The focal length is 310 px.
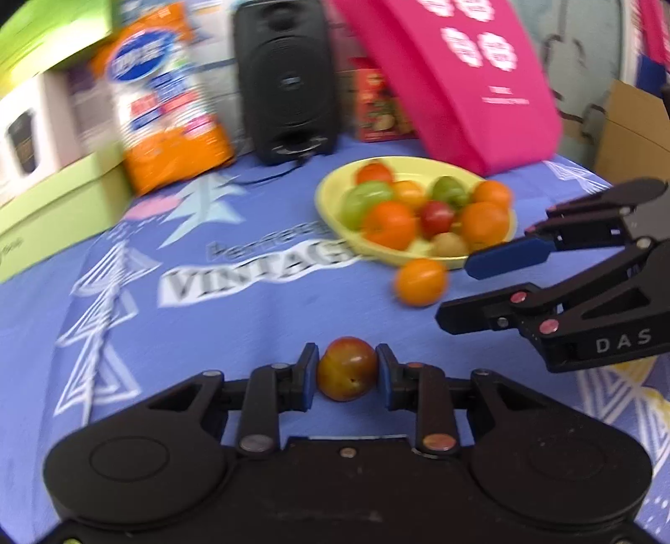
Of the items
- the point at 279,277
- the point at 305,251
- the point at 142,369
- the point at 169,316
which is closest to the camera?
the point at 142,369

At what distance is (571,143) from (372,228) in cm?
102.2

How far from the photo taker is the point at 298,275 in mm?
222

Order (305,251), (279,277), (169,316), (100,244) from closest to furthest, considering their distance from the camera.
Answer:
1. (169,316)
2. (279,277)
3. (305,251)
4. (100,244)

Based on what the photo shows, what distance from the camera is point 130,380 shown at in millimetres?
149

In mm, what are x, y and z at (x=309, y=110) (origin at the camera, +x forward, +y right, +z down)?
(352, -45, -208)

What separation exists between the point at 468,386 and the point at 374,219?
0.150 metres

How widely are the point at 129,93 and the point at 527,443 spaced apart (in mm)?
472

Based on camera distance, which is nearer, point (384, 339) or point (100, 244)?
point (384, 339)

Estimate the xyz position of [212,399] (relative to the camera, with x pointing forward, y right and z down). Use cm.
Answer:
(7.8, -3.8, 3.5)

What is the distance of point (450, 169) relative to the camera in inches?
12.80

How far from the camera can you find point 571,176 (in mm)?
362

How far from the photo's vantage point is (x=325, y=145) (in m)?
0.392

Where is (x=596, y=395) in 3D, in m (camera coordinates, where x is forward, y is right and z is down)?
(0.122, 0.140, 0.066)

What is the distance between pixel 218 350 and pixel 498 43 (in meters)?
0.558

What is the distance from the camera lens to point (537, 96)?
0.385 metres

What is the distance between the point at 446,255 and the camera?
0.219 m

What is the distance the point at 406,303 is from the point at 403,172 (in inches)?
7.95

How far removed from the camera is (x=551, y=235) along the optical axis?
0.146 metres

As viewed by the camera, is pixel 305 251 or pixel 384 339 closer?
pixel 384 339

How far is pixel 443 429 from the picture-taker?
63mm

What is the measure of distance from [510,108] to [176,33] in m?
0.481

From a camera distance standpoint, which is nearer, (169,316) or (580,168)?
(169,316)
